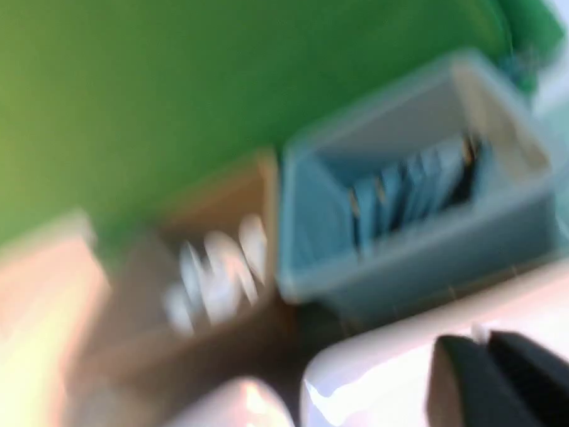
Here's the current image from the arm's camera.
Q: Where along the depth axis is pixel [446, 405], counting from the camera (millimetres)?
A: 89
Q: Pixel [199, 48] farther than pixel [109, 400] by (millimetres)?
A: 125
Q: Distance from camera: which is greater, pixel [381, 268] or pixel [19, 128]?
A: pixel [19, 128]
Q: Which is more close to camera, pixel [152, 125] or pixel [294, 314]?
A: pixel [294, 314]
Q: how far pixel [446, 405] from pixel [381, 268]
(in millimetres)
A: 255
